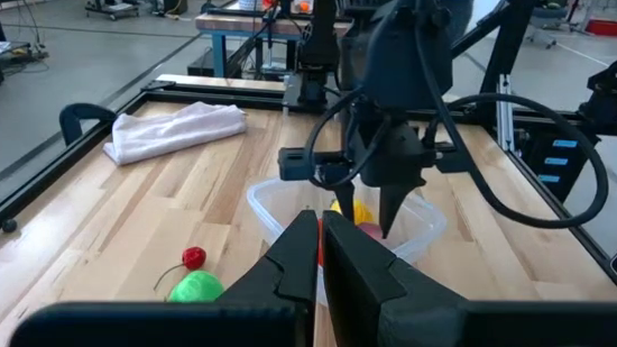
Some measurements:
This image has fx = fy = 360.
Tell me how far into the scene point column 92, row 226 sits, measured from the camera.
a. 2.5 in b. 4.8 in c. 9.2 in d. 17.5 in
d
Which object, point column 362, row 243 or point column 79, row 15, has more distance to the camera?
a. point column 362, row 243 b. point column 79, row 15
b
Work out whether point column 616, row 200 or point column 53, row 252 is the more distant one.
a. point column 616, row 200 b. point column 53, row 252
a
Is the distance from the camera to point column 592, row 6 greater than the distance to point column 434, row 250?
a. No b. Yes
b
Please estimate how far point column 53, row 252 lies from point column 92, row 226.
a. 2.1 in b. 0.3 in c. 1.1 in d. 0.6 in
a
Length of the straight line joining point column 362, row 243 and point column 616, row 200?
a. 43.3 in b. 113.3 in c. 70.0 in
b
